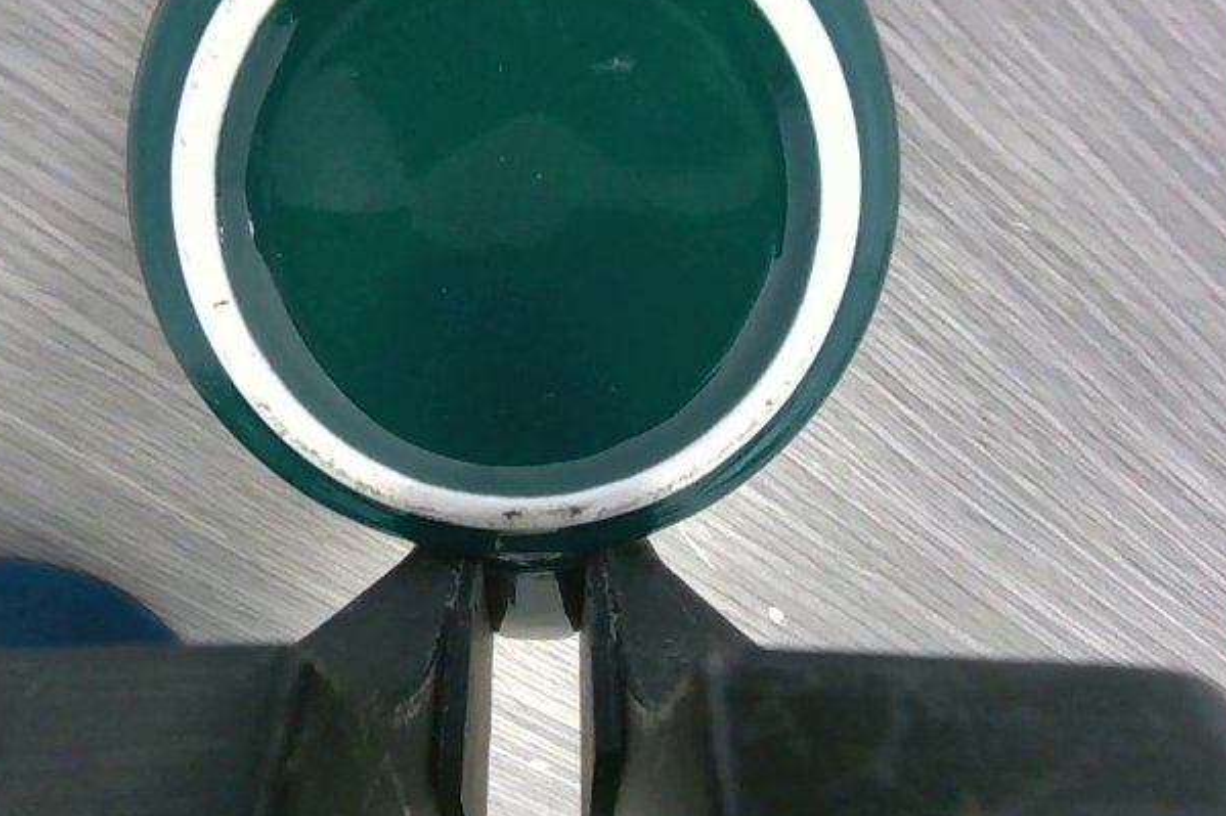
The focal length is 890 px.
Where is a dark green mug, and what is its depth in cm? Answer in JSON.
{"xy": [512, 123], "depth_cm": 9.8}
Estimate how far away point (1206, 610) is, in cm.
23.6
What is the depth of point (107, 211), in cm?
16.7
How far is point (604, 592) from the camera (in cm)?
9.9
